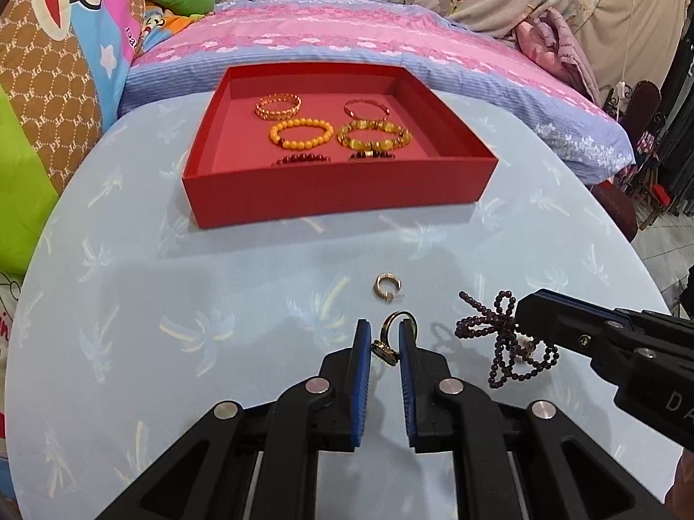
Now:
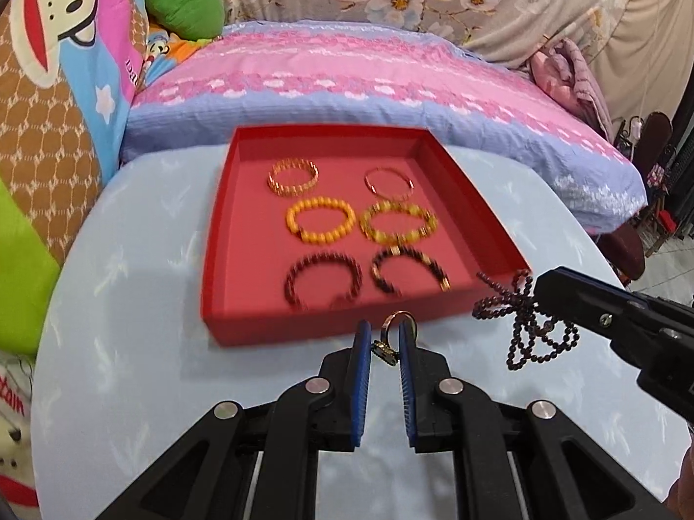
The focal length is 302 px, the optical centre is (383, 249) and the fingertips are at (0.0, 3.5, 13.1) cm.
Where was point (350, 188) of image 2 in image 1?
[330, 114]
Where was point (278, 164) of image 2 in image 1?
[265, 98]
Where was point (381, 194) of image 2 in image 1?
[359, 117]
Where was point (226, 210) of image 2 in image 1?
[216, 127]
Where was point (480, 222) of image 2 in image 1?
[452, 134]
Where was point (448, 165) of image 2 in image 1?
[424, 95]
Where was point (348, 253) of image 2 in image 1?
[325, 154]
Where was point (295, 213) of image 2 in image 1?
[278, 129]
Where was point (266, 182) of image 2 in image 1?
[254, 111]
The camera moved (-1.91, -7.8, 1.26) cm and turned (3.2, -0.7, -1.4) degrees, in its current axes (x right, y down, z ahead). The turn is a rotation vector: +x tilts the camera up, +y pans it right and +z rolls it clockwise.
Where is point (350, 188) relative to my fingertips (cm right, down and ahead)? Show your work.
Same point in image 1: (330, 114)
Lens distortion: too large to triangulate
Depth ≈ 33.1 cm
Right of the camera = (x - centre x) * depth / focal length = (350 - 383) * 33.1 / 302 = -3.6 cm
Down from the camera = (y - centre y) * depth / focal length = (188 - 249) * 33.1 / 302 = -6.7 cm
Offset = (right, down, depth) - fingertips = (-3.6, -6.7, 33.1) - (0.0, 3.5, 13.1) = (-3.6, -10.2, 20.0) cm
Between the fingers? no
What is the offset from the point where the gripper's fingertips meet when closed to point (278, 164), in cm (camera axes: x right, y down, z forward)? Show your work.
Same point in image 1: (265, 98)
Lens distortion: too large to triangulate
Depth ≈ 32.6 cm
Right of the camera ≈ -12.1 cm
Down from the camera ≈ -9.8 cm
Offset = (right, down, depth) - fingertips = (-12.1, -9.8, 32.6) - (0.0, 3.5, 13.1) = (-12.1, -13.3, 19.5) cm
Between the fingers? no
